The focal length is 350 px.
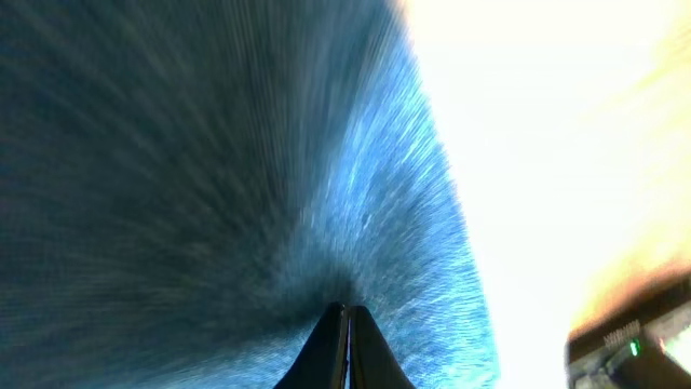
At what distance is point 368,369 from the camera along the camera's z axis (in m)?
0.061

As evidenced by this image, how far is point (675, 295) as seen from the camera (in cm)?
39.9

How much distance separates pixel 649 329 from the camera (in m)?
0.391
